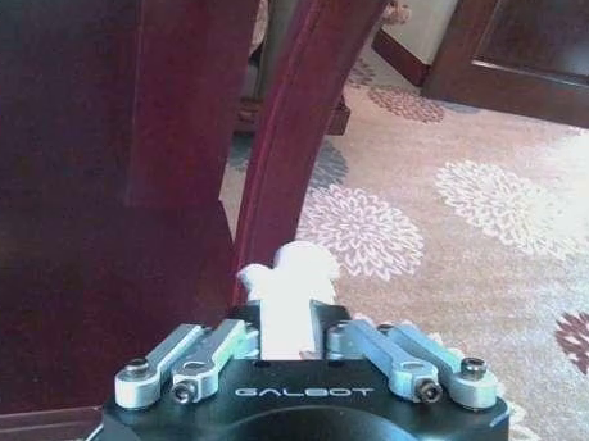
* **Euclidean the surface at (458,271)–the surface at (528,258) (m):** 0.238
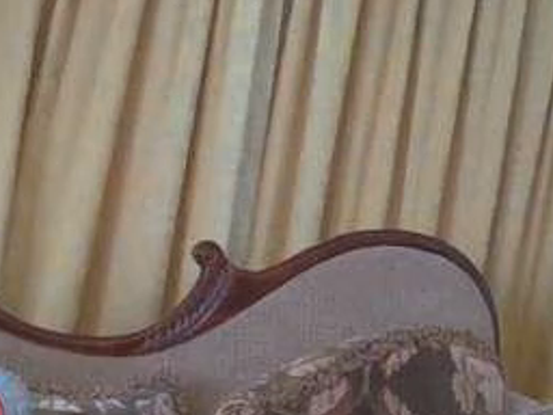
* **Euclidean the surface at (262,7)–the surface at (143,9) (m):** 0.349
